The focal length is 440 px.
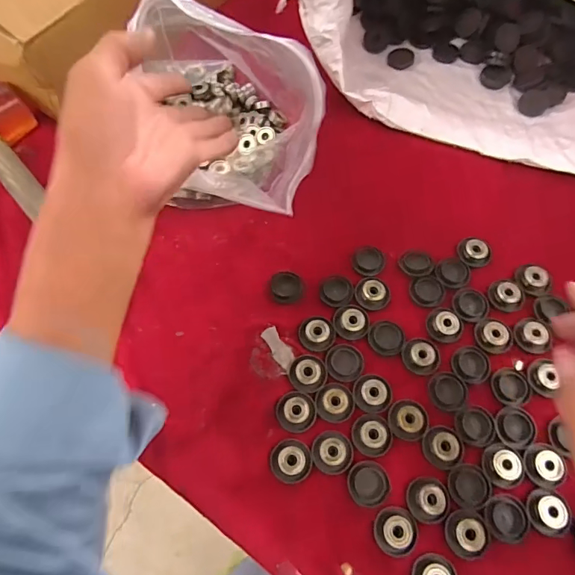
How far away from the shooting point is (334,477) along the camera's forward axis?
1.170 ft

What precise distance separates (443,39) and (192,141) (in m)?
0.438

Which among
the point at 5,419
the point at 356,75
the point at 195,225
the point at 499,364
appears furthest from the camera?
the point at 356,75

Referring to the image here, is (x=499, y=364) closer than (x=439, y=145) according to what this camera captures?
Yes

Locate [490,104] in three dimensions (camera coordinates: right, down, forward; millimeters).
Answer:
(242, -218, 526)

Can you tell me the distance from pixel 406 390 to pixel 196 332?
0.197 m

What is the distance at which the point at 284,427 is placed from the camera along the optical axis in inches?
14.68

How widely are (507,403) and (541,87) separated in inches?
15.04

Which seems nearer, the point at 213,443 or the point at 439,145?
the point at 213,443

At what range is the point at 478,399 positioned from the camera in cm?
38.1

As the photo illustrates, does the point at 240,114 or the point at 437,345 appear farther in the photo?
the point at 240,114

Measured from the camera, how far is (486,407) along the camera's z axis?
1.241 ft

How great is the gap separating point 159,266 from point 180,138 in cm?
15.8

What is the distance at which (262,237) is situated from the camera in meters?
0.454

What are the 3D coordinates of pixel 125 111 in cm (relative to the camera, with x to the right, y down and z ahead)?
(-9.9, -10.7, 27.0)

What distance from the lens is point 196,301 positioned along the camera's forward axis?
0.424m

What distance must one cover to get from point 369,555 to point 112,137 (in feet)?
1.118

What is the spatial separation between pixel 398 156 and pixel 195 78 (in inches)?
9.79

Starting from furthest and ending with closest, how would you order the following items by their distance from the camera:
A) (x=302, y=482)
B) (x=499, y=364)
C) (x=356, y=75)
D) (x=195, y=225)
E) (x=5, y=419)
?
(x=356, y=75)
(x=195, y=225)
(x=499, y=364)
(x=302, y=482)
(x=5, y=419)

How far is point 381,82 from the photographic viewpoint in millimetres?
530

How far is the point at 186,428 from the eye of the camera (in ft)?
1.233

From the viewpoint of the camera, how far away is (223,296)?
428 mm

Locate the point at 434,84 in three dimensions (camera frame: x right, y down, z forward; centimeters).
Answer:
(18.3, -25.1, 54.6)
